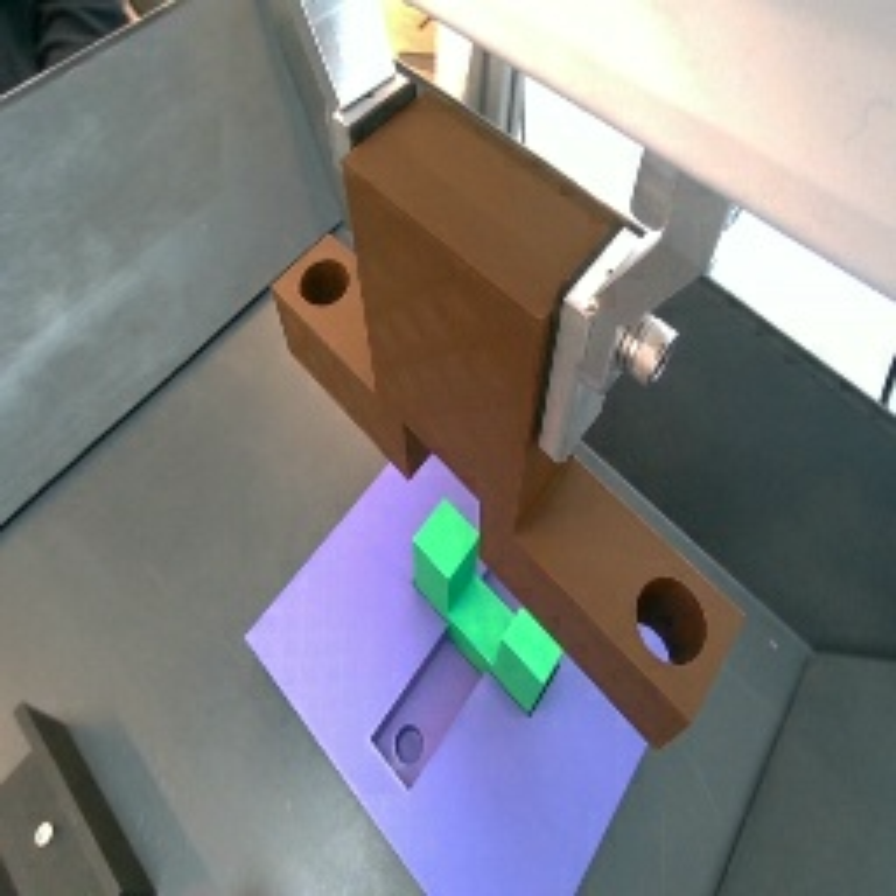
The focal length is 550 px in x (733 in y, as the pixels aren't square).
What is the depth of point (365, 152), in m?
0.128
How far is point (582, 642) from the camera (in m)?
0.165
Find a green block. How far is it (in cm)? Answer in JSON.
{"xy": [446, 547], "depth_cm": 33.6}
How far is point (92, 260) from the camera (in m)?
0.474
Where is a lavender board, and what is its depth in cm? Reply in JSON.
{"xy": [498, 799], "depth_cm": 32.8}
